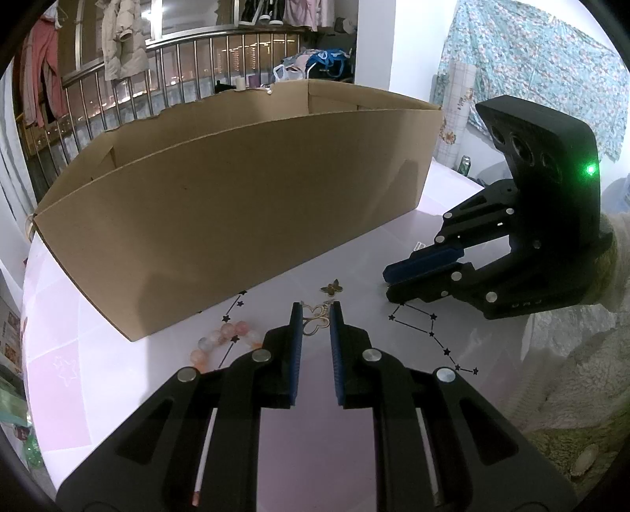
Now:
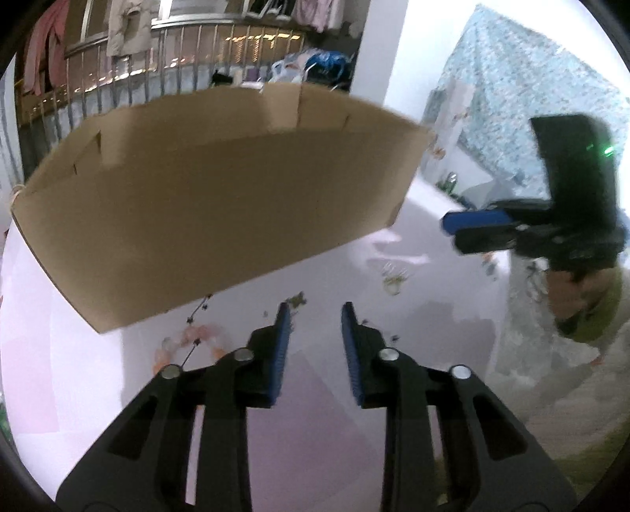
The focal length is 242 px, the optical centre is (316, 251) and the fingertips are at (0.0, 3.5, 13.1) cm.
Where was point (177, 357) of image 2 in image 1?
[214, 356]
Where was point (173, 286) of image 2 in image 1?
[204, 286]
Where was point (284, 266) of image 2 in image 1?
[316, 256]
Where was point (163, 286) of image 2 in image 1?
[193, 286]
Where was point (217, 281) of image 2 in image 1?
[249, 276]
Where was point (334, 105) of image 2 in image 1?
[342, 95]
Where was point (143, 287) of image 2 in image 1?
[171, 289]
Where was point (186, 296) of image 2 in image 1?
[219, 295]
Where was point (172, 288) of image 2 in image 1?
[203, 287]
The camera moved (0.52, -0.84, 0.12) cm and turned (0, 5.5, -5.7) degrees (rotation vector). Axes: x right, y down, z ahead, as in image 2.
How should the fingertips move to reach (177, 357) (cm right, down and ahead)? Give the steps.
In image 1: (214, 356)
Lens distortion: too large to triangulate
Estimated depth ≈ 12.2 cm
Right of the camera ≈ -8.6 cm
Down from the camera ≈ 6.5 cm
Offset = (right, down, depth) - fingertips = (-8.6, 6.5, 12.2) - (0.0, 3.5, 13.1) = (-8.6, 3.0, -0.9) cm
If I closed now, would that point be between the fingertips? no
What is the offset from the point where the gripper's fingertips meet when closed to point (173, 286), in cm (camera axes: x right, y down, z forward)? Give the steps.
In image 1: (204, 286)
Lens distortion: too large to triangulate
Estimated depth ≈ 13.3 cm
Right of the camera ≈ -9.0 cm
Down from the camera ≈ 2.2 cm
Offset = (right, down, depth) - fingertips = (-9.0, 2.2, 13.3) - (0.0, 3.5, 13.1) = (-9.0, -1.3, 0.2) cm
If I closed now, would that point be between the fingertips? no
